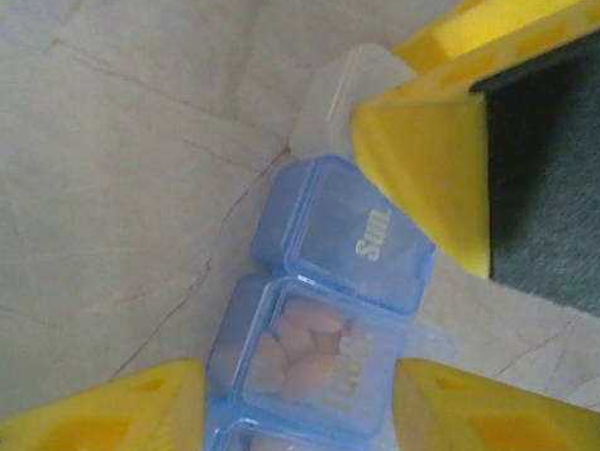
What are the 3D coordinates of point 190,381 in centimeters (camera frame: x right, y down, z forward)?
(-1.8, 2.6, 8.4)

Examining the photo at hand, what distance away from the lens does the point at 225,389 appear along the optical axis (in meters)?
0.11

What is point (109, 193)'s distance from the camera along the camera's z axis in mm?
106

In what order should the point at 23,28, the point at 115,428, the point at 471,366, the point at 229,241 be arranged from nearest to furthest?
the point at 115,428
the point at 23,28
the point at 229,241
the point at 471,366

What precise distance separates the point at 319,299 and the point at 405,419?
0.114ft

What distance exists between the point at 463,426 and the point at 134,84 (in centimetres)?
9.2

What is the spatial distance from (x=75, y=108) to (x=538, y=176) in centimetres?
8.9

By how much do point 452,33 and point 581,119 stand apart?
62 millimetres

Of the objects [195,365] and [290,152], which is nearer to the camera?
[195,365]

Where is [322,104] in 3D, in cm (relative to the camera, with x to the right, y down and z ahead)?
(0.5, -2.9, 11.6)

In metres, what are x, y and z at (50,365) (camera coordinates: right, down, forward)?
(-0.050, 0.028, 0.100)

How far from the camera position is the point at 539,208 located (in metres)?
0.08

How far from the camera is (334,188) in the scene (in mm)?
109

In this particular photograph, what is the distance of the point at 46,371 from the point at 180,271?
0.03 m

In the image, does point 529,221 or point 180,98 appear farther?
point 180,98

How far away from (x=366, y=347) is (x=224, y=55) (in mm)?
78

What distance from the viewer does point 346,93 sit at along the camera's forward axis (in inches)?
4.32

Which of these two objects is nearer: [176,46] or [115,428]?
[115,428]

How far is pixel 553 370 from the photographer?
0.18 metres

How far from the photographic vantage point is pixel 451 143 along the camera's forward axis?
0.263 feet

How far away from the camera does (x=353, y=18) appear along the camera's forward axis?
0.14 m

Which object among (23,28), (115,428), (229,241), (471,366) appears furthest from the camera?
(471,366)

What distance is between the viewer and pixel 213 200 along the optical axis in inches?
4.64
